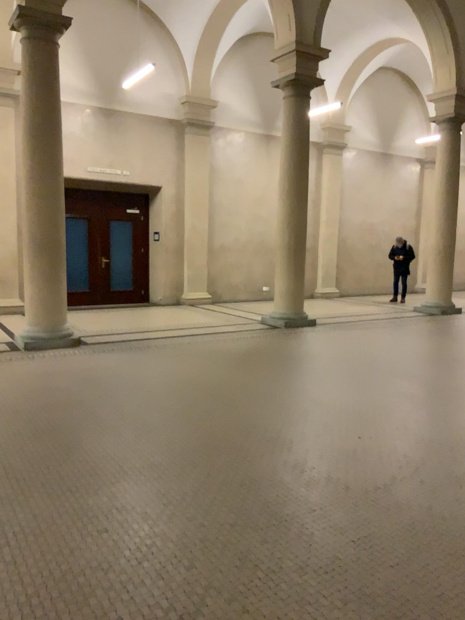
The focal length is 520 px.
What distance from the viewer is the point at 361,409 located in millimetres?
4328

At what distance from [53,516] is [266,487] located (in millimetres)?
1159

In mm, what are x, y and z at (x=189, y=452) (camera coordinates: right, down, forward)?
(-283, 993, 3424)

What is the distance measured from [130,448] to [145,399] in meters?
1.05

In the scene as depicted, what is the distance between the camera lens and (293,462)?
10.8ft

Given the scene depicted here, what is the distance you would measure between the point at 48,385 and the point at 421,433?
334 centimetres

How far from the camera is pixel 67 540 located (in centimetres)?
240

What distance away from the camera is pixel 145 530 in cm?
250

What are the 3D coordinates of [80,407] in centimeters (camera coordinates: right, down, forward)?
(-126, 86, 430)

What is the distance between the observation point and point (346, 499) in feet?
9.36

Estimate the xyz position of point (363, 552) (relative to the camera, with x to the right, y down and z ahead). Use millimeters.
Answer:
(605, 1142, 2367)

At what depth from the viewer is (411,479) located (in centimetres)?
312

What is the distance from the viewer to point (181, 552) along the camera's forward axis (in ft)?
7.64

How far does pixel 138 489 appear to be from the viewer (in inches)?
115

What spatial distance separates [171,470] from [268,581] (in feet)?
3.76

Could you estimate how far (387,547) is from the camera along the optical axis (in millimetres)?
2410
